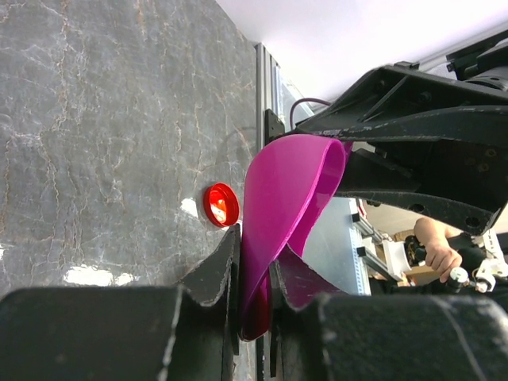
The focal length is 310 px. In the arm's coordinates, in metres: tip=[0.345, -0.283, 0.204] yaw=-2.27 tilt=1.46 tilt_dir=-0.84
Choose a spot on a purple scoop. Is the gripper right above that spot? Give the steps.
Purple scoop: pixel (295, 174)
Where the gripper would land: (66, 286)
Gap right in the picture ≈ -0.017 m, after correcting for the viewing angle (in raw pixels, the point is right of the landing spot)
Gap up in the picture ≈ 0.009 m
Picture right, in the arm's axes = (cos(yaw), sin(yaw)) = (cos(-2.27), sin(-2.27)) = (-0.644, -0.765)
Picture up, in the arm's axes = (-sin(yaw), cos(yaw)) = (0.765, -0.644)
Move = gap right · picture right + gap up · picture up = -0.017 · (-0.644, -0.765) + 0.009 · (0.765, -0.644) = (0.018, 0.007) m
Goal = tip + move = (0.345, -0.283) + (0.018, 0.007) = (0.363, -0.276) m
Length of the move = √(0.018² + 0.007²) = 0.019 m
Lined up (within 0.02 m)? 0.019 < 0.02, so yes
